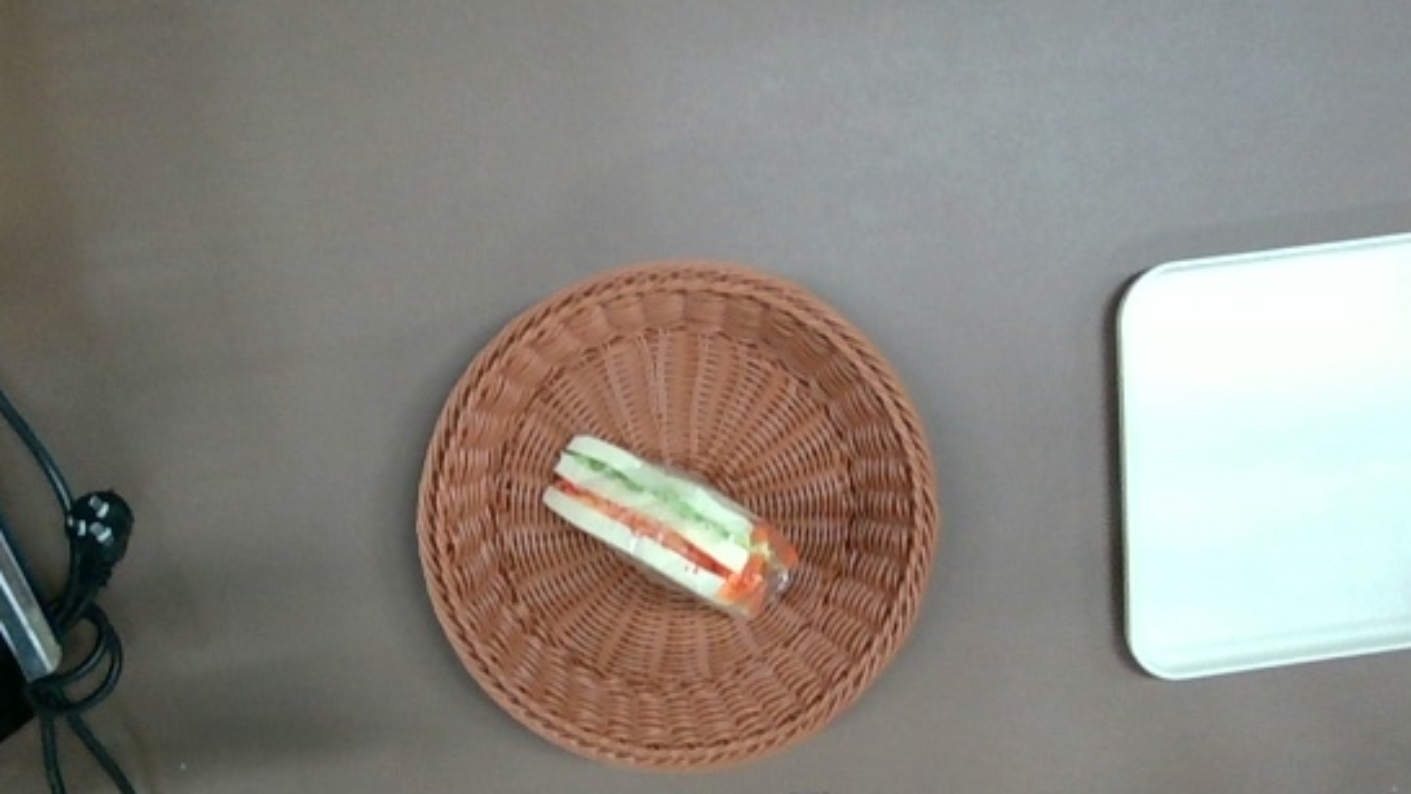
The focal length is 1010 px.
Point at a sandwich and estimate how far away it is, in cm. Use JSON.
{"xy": [662, 521], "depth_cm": 52.0}
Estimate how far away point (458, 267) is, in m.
0.590
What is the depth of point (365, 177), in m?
0.579
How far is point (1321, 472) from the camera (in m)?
0.632
